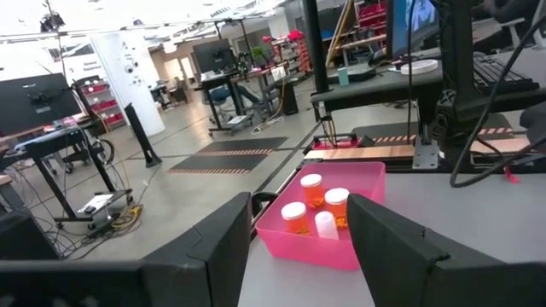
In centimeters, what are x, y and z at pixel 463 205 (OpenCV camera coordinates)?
(33.5, 8.7, 48.7)

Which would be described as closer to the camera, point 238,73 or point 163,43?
point 238,73

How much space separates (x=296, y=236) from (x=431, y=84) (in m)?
0.605

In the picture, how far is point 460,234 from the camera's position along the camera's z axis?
0.430m

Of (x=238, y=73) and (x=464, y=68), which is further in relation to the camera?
(x=238, y=73)

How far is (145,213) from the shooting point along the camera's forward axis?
2.692 m

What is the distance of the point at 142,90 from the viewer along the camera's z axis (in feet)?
15.965

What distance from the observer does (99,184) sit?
3578mm

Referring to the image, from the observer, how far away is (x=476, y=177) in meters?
0.527

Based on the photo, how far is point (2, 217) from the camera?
199.7 cm

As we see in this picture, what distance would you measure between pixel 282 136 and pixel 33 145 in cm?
256.7

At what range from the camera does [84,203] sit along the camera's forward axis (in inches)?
121.93

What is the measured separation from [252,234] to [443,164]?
437mm

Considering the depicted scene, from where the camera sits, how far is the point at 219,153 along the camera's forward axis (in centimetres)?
376.4

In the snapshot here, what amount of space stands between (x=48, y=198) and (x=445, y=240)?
446.4 centimetres

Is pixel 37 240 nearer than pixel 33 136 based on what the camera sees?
Yes

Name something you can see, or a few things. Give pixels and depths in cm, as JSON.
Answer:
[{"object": "pink bin", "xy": [293, 250], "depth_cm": 46.2}]

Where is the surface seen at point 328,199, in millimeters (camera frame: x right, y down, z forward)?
(97, 80, 504)
